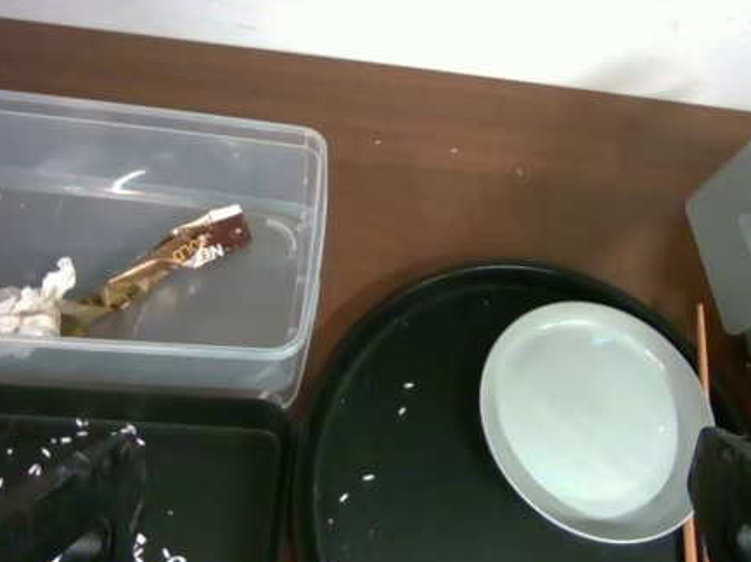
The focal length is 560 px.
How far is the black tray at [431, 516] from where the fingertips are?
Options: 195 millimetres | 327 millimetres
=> 327 millimetres
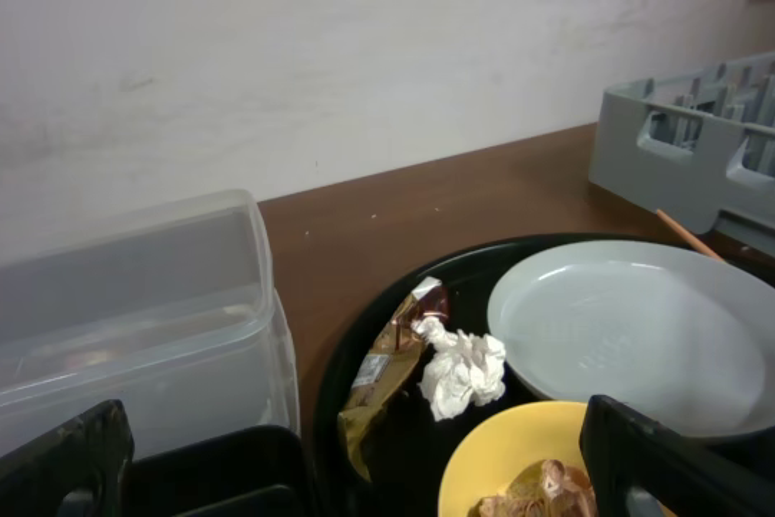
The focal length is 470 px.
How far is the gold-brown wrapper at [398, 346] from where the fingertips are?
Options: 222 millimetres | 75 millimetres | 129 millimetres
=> 222 millimetres
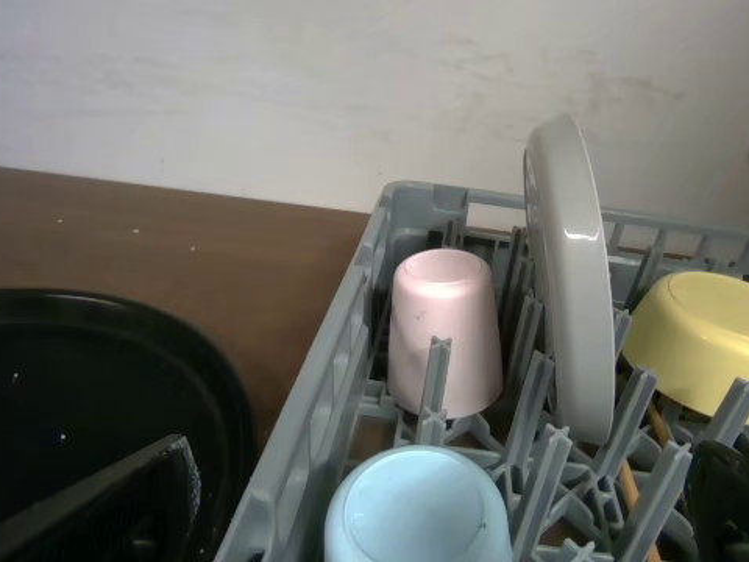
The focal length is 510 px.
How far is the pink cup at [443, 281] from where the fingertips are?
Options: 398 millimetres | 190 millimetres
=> 190 millimetres
